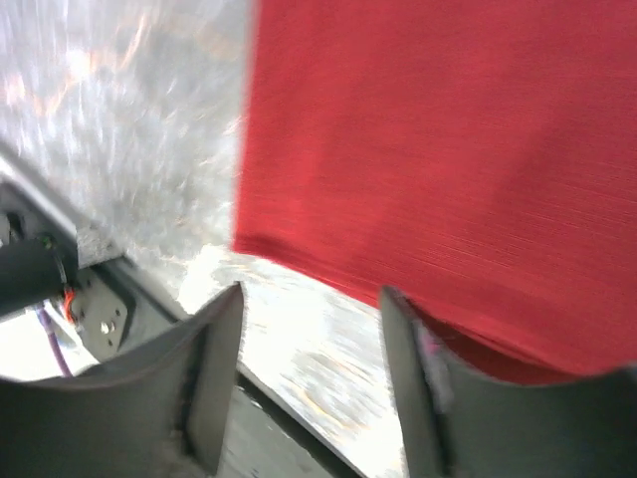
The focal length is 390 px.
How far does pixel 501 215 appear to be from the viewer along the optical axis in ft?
0.55

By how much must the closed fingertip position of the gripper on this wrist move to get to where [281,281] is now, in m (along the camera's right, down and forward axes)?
(-0.020, 0.005, 0.094)

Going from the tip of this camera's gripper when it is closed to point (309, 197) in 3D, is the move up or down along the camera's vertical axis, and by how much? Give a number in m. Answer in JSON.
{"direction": "up", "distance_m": 0.044}

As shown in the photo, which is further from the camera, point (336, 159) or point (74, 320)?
point (74, 320)

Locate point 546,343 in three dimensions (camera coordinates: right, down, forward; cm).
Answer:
(10.3, 4.6, 17.2)

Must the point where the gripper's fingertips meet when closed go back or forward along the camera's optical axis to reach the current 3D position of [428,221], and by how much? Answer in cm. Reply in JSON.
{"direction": "forward", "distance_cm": 3.6}

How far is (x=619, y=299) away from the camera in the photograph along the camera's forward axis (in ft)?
0.51

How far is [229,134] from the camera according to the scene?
232mm

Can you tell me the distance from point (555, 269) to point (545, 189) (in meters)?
0.04

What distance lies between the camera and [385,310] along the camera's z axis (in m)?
0.14

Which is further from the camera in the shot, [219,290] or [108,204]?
[108,204]

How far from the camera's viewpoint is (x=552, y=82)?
0.15 m

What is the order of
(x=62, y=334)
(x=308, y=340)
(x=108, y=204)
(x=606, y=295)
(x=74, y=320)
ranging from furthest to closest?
1. (x=62, y=334)
2. (x=74, y=320)
3. (x=108, y=204)
4. (x=308, y=340)
5. (x=606, y=295)

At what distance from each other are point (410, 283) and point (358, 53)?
113 millimetres

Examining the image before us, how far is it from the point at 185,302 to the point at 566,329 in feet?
0.80

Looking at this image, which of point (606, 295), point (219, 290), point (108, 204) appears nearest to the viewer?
point (606, 295)

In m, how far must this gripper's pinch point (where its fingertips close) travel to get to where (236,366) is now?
0.04

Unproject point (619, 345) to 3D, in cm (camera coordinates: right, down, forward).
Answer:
(12.5, 4.3, 15.9)

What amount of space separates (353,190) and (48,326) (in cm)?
38.8

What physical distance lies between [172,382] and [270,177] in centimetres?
16.0

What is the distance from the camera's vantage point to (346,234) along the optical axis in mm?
207

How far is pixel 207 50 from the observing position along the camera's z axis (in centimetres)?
22.3

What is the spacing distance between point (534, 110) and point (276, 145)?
126 mm

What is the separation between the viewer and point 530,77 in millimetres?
151

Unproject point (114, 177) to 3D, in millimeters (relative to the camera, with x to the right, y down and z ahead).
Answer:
(-154, -48, 296)

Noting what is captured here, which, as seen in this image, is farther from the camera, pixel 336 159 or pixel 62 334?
pixel 62 334

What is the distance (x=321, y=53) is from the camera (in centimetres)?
18.9
